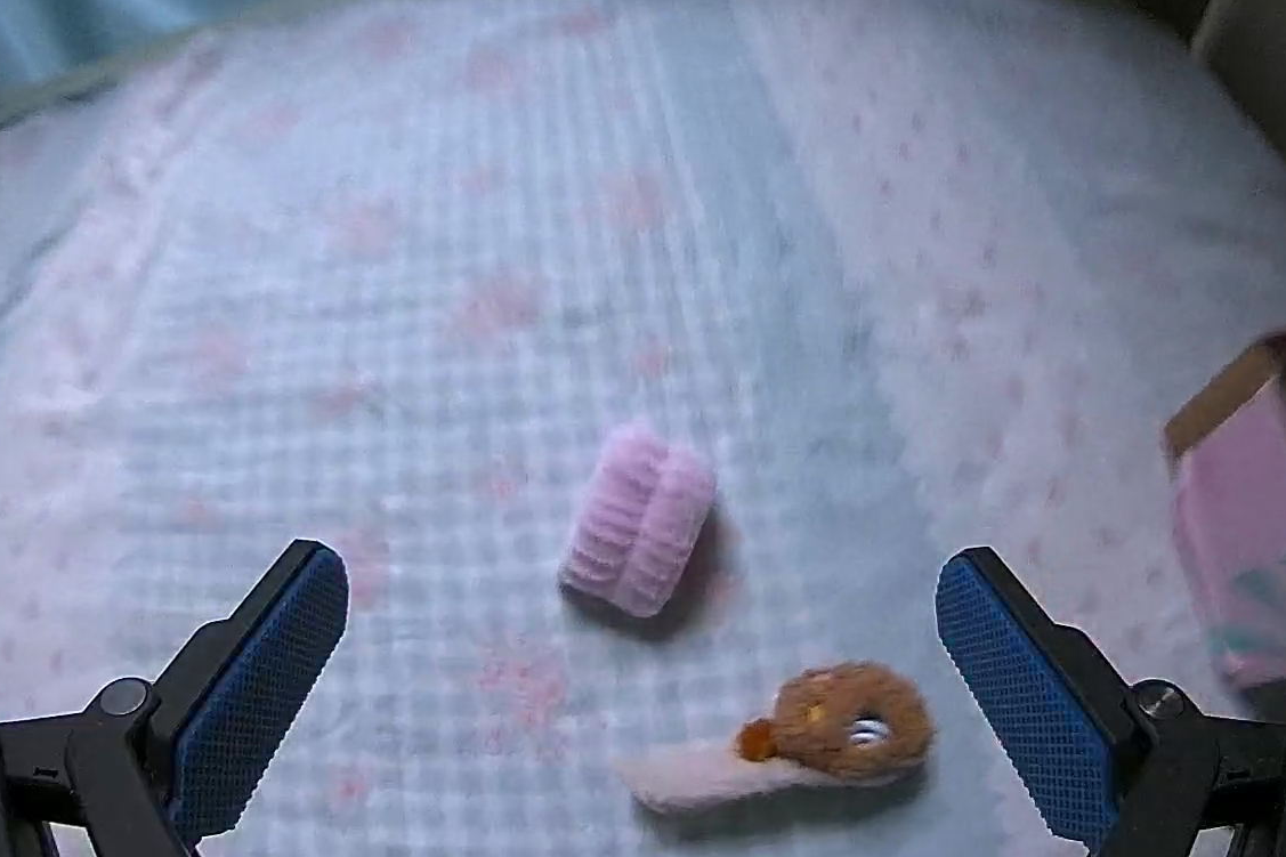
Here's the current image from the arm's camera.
Input: What's the real length of the pink ribbed soft toy near (640,526), longest dimension (cm)? Format: JSON
Output: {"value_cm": 7.5}
Input: I'd like to know the distance between the pink ribbed soft toy near (640,526) and the pink-dotted bedspread near (532,247). (Unit: cm) Format: JSON
Output: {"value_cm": 18.9}
Input: would the pink ribbed soft toy near (640,526) be more than 2.4 centimetres across
Format: JSON
Output: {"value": true}
